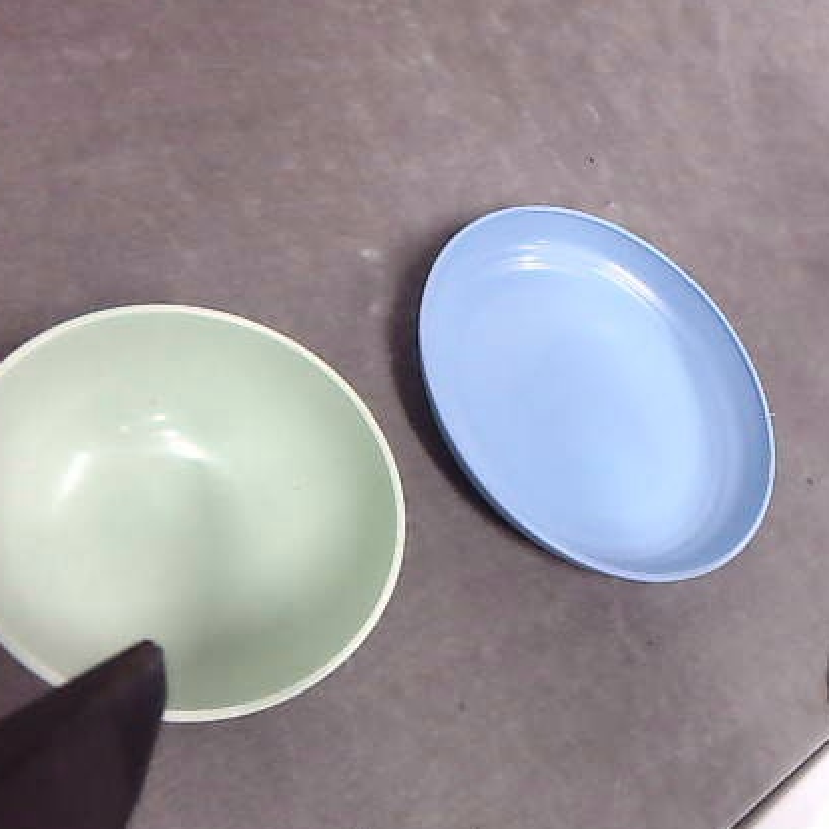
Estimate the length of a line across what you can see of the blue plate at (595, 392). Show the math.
Actual size ≈ 19.7 cm
Edge pixels: (446, 245), (744, 543)
Size in the image = √((744 − 446)² + (543 − 245)²) = 421 px
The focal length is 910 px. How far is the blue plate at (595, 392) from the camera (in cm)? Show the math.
Distance = focal length × actual size / size in the image = 910 × 19.7 / 421 = 42.6 cm
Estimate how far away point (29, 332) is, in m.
0.335
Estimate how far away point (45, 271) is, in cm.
34.6
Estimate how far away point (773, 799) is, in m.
0.404
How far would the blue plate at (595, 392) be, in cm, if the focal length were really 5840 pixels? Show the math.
Distance = focal length × actual size / size in the image = 5840 × 19.7 / 421 = 273.3 cm
